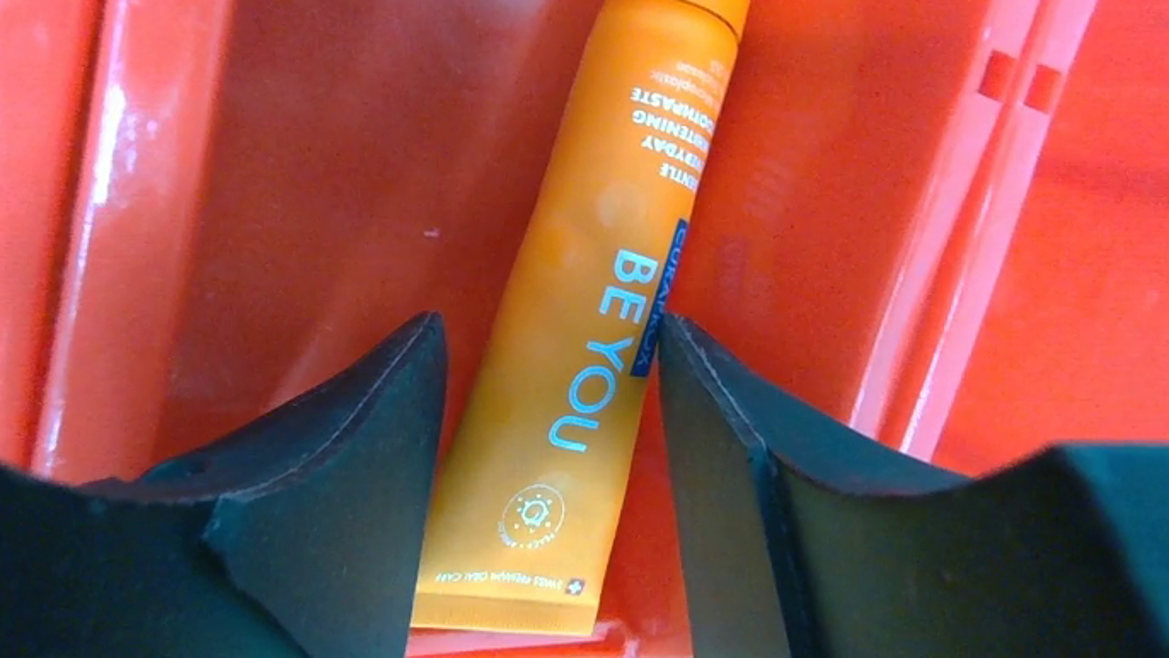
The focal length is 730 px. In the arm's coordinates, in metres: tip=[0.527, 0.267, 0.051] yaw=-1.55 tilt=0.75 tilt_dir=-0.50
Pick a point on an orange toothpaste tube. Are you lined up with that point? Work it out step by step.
Orange toothpaste tube: pixel (535, 466)
Where the gripper would land if it went straight down: (522, 333)
Offset right in the picture ≈ -0.005 m
Offset up in the picture ≈ -0.019 m
Picture right, in the arm's axes = (cos(yaw), sin(yaw)) = (cos(-1.55), sin(-1.55)) = (0.021, -1.000)
Picture up, in the arm's axes = (-sin(yaw), cos(yaw)) = (1.000, 0.021)
Move = offset right * picture right + offset up * picture up = -0.005 * (0.021, -1.000) + (-0.019) * (1.000, 0.021) = (-0.019, 0.005) m
Goal = tip + move = (0.527, 0.267) + (-0.019, 0.005) = (0.508, 0.272) m
Length of the move = sqrt((-0.019)^2 + 0.005^2) = 0.01965 m
Lined up (within 0.02 m)? 0.01965 < 0.02, so yes
